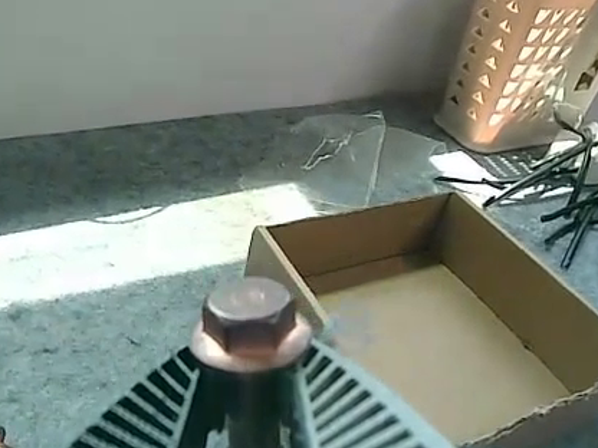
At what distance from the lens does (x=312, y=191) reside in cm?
48.5

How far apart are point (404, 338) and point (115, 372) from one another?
0.165m

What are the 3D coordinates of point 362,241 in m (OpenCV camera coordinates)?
(0.040, 0.011, 0.411)

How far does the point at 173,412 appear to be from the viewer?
0.106m

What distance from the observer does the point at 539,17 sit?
51.9 cm

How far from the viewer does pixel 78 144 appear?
480 mm

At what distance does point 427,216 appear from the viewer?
1.408 feet

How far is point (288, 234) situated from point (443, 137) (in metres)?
0.287

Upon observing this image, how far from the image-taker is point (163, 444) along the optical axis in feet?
0.324

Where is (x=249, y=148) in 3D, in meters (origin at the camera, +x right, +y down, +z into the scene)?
(-0.040, -0.061, 0.523)

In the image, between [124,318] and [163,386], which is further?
[124,318]

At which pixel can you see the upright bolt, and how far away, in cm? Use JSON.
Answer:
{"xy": [252, 322], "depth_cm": 11.2}

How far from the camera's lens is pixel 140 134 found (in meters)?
0.508

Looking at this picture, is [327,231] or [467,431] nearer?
[467,431]

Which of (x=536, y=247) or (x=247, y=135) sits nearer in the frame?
(x=536, y=247)

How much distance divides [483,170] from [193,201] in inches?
10.26

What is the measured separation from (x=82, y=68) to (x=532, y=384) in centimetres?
36.6

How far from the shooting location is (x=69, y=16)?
44.1 cm
